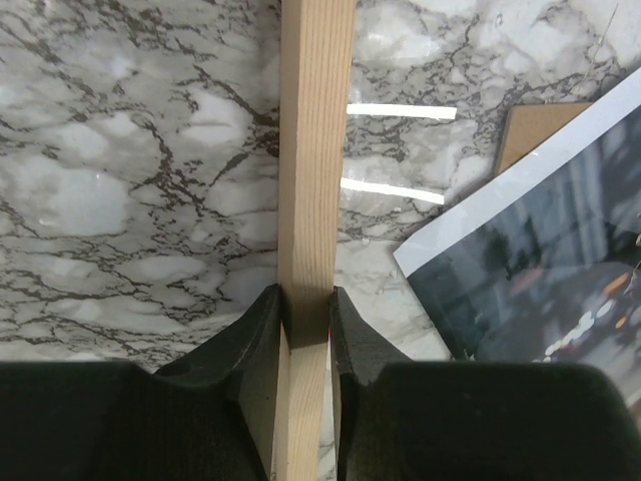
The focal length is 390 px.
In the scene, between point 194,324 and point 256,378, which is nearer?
point 256,378

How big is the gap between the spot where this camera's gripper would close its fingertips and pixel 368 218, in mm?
38

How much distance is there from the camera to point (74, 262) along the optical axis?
0.393 feet

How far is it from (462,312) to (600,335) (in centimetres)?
13.2

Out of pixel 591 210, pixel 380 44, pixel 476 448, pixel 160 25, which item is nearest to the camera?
pixel 476 448

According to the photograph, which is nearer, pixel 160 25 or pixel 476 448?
pixel 476 448

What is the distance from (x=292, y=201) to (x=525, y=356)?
7.33 inches

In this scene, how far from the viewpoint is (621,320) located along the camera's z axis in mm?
255

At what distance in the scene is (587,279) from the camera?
218 mm

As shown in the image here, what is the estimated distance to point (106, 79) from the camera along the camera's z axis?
0.102 metres

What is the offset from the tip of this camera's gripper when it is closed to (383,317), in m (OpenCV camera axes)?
(0.034, 0.014, 0.030)

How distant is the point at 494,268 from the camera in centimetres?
18.5

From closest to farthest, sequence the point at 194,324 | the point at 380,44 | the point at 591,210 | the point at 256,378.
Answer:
the point at 256,378
the point at 380,44
the point at 194,324
the point at 591,210

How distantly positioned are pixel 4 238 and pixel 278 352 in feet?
0.289

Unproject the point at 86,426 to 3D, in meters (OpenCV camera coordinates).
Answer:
(-0.019, 0.014, 0.031)

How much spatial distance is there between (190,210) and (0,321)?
0.219 feet

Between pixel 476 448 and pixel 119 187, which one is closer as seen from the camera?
pixel 476 448

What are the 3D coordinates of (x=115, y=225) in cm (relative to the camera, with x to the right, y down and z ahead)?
(-6.4, -0.6, 11.9)

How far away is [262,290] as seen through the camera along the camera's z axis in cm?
14.9

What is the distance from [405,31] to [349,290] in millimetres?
97

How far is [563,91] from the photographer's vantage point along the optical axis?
15.8 centimetres

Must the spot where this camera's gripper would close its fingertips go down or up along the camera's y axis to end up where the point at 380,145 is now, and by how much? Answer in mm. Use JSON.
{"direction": "up", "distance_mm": 54}

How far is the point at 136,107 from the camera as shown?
108 mm

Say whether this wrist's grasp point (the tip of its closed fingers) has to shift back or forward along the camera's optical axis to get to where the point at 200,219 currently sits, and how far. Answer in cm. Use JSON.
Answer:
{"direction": "back", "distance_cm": 2.1}

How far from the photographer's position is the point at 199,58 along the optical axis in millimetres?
108

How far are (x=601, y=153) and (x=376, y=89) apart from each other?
118 millimetres

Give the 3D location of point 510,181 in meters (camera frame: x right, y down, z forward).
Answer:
(0.078, -0.026, 0.164)
